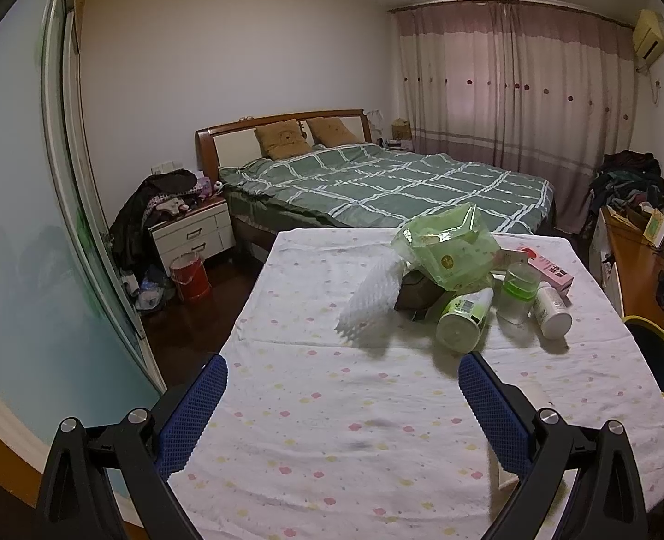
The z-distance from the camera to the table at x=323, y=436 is 22.8 cm.
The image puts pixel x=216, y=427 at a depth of 23.6 cm.
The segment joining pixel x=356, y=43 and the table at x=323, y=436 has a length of 355.5 cm.
